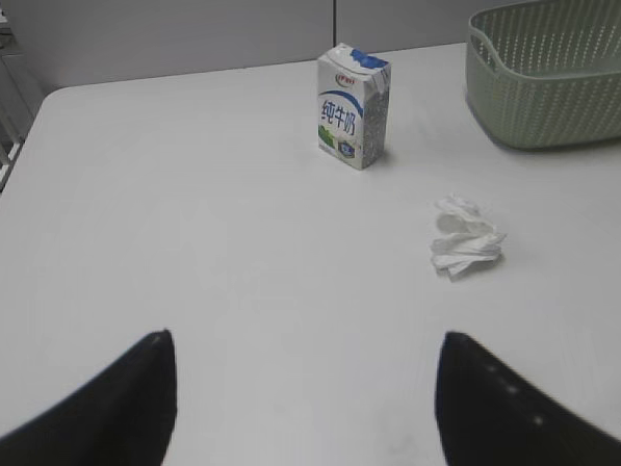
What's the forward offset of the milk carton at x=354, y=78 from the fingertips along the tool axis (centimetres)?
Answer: 36.9 centimetres.
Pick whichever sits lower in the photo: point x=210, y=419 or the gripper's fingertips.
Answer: In the photo, point x=210, y=419 appears lower than the gripper's fingertips.
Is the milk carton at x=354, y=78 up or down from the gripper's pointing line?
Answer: The gripper should go up.
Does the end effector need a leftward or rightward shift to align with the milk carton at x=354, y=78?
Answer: It's right for the milk carton at x=354, y=78.
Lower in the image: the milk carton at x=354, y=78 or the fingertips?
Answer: The fingertips are lower in the image.
